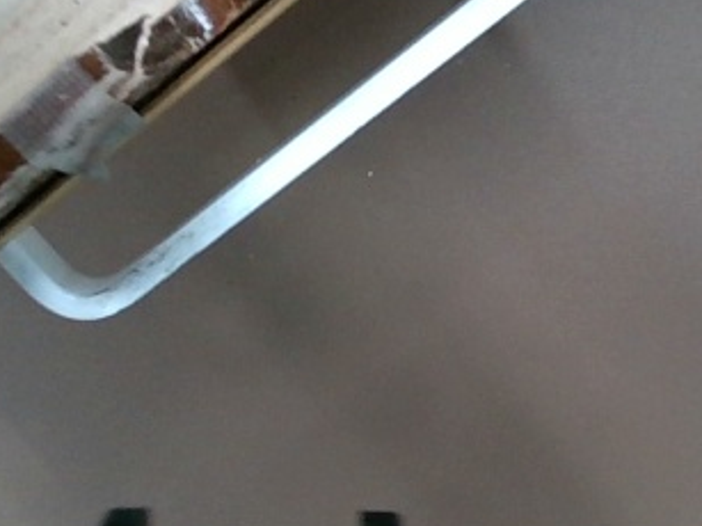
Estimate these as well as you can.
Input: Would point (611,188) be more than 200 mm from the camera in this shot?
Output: Yes
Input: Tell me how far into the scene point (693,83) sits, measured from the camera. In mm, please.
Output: 322
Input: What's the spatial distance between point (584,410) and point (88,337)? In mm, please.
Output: 206
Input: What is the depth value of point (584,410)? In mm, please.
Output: 358
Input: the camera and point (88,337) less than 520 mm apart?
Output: Yes
